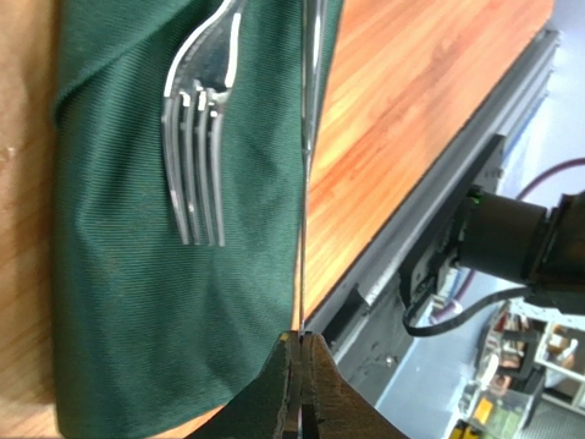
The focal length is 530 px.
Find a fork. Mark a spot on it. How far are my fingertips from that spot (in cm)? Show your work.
Where the fingertips would meet: pixel (301, 345), depth ≈ 14.9 cm
Fork: pixel (200, 76), depth ≈ 13.8 cm
Ahead = object depth - fingertip depth = 13.8 - 14.9 = -1.1 cm
Right of the fingertips ≈ -2.6 cm
Down from the fingertips ≈ -7.2 cm
Distance = √(ahead² + right² + down²) = √((-1.1)² + (-2.6)² + (-7.2)²) = 7.7 cm
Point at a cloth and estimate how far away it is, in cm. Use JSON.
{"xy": [171, 311], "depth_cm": 15.3}
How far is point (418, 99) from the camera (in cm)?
29.6
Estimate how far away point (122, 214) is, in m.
0.127
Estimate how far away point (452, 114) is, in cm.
35.5
